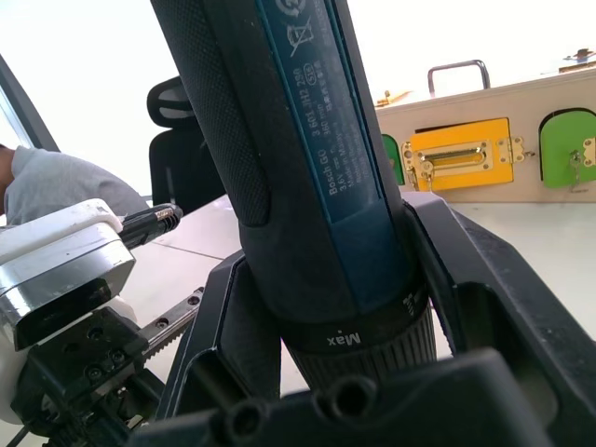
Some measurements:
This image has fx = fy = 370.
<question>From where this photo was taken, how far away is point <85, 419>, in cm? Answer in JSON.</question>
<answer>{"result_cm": 14.1}</answer>
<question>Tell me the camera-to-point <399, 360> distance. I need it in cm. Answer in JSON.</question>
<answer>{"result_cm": 7.6}</answer>
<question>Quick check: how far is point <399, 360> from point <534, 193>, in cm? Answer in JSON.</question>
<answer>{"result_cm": 38.6}</answer>
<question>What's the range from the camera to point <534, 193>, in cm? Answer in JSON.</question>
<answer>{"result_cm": 38.3}</answer>
